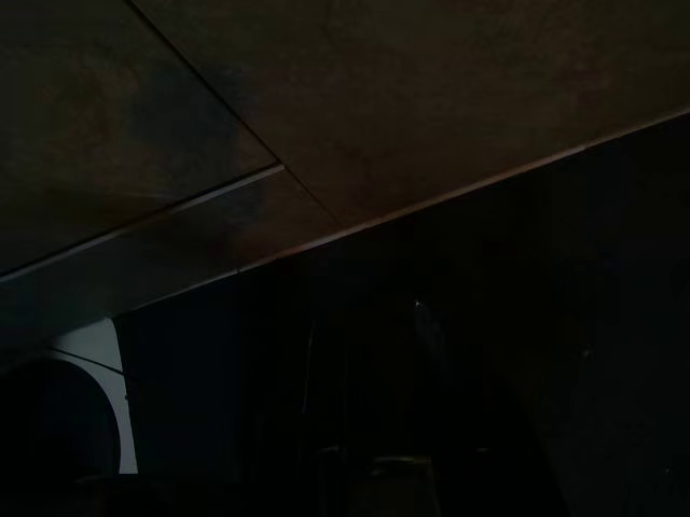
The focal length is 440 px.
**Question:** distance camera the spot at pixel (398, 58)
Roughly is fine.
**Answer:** ~285 mm.

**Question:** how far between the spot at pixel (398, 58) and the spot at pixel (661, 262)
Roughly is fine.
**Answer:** ~489 mm.

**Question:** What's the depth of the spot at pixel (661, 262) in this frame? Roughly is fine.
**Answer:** ~563 mm.

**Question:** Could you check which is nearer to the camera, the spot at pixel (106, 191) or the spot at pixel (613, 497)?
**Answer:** The spot at pixel (106, 191).

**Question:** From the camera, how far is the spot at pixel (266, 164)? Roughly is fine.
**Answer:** ~369 mm.

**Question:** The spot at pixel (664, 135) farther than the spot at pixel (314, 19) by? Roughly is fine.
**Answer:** ~345 mm.

